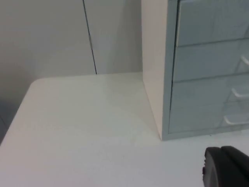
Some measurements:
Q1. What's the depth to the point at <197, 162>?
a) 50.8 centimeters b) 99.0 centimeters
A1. a

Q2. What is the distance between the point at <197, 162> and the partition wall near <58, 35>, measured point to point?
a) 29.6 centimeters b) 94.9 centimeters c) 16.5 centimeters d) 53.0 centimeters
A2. d

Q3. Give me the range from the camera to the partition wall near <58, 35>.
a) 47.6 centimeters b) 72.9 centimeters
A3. b

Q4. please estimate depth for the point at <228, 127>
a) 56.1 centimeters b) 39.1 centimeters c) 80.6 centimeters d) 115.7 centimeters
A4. a

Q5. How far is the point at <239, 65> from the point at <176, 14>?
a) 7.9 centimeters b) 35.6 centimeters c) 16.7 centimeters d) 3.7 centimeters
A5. c

